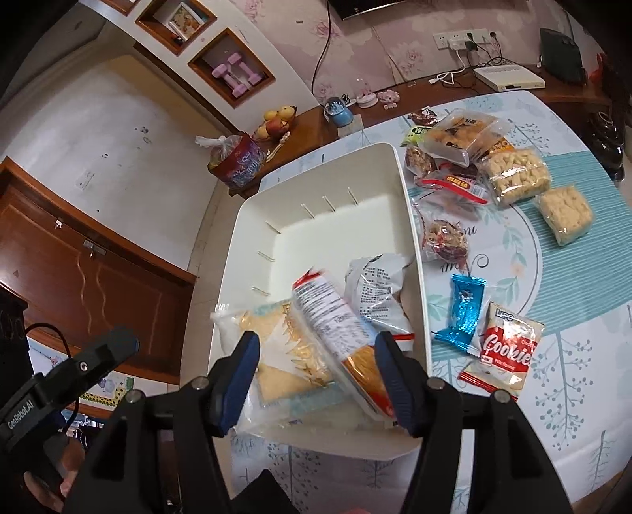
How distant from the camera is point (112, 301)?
1303 millimetres

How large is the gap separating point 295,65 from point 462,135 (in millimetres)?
1145

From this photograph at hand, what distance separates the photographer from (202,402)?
6.8 cm

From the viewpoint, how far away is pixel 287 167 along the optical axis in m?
0.514

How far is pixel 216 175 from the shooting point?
958 millimetres

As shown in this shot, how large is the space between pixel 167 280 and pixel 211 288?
1.638ft

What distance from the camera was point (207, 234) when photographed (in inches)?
82.00

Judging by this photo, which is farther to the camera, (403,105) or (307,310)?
(403,105)

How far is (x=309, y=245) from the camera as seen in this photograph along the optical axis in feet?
1.204

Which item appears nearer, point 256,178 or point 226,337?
point 226,337

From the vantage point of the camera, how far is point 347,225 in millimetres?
340

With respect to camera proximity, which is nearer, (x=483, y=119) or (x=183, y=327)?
(x=483, y=119)

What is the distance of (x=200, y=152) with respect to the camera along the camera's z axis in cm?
215.2

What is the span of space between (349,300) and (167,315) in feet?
6.550

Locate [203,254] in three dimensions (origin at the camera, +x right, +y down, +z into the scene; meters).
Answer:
(-1.000, -0.151, 1.976)

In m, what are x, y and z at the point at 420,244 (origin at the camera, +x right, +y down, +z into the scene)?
(0.106, -0.028, 0.230)

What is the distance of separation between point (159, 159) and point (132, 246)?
34.69 inches

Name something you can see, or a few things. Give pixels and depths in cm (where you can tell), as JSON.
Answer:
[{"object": "blue bar", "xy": [464, 307], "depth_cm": 20.2}, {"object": "crumpled white packet", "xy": [375, 285], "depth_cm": 23.4}, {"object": "white bin", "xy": [399, 174]}, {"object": "long cracker sleeve", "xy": [336, 320], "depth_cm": 21.8}]
